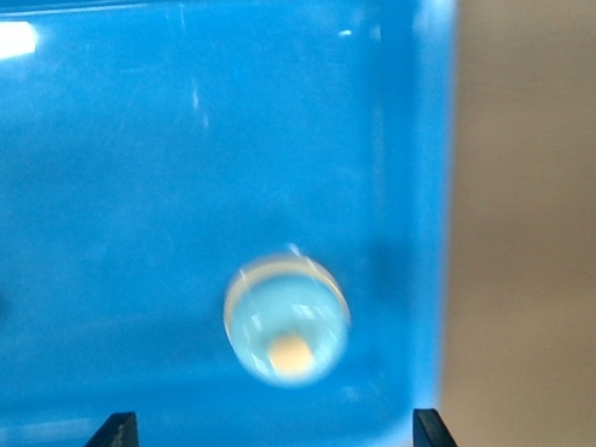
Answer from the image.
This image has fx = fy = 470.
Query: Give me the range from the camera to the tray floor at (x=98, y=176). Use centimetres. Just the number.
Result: 22.6
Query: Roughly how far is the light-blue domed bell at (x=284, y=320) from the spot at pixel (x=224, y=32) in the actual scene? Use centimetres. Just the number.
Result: 13.2
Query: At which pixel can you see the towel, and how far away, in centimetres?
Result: not in view
